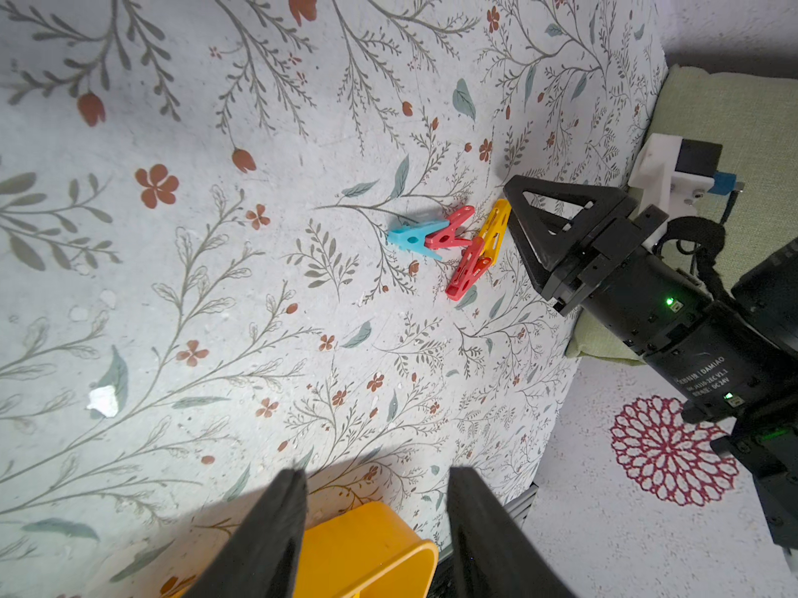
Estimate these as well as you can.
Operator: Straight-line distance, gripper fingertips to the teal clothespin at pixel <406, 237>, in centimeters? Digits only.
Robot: 16.5
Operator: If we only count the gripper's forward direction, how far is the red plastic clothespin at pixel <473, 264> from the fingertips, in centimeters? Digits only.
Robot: 21.5
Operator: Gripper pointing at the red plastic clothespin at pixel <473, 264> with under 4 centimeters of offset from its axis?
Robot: No
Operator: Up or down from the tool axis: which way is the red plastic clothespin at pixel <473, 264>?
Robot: down
